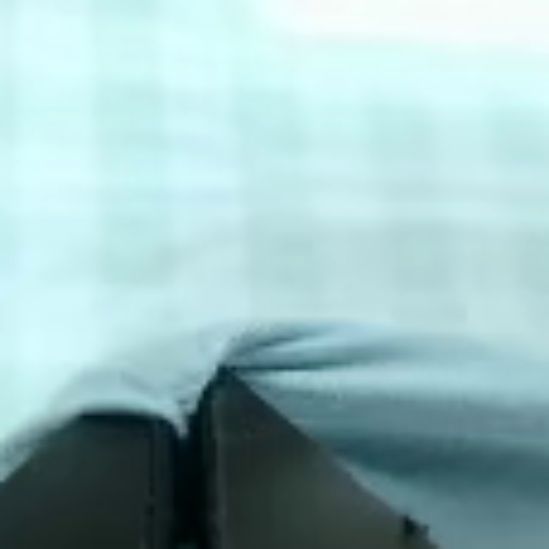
1. In the actual world, point (228,79) is how far from point (252,113), in inches? Answer in JSON.
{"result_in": 0.9}
2. Of the two, point (493,185) and point (7,272), which one is farther back? Answer in JSON.
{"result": "point (493,185)"}
3. Along the viewing direction, how far away is point (60,296), in inches? Answer in JSON.
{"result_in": 21.1}
4. How long would a straight line from point (60,296) to point (493,185) be, in inches? Answer in JSON.
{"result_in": 9.7}
5. Is distance camera to point (353,170) smaller than 50 inches? Answer in JSON.
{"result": true}
6. If I'm looking through this camera, how far away is point (228,79), in inches? Answer in JSON.
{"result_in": 23.9}
7. Tell me if point (296,55) is nearer to the camera than 11 inches. Answer in JSON.
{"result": false}
8. Find the real distance, not the image one, between point (296,55) and point (353,170). Report lengths in inches. Answer in JSON.
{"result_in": 2.8}
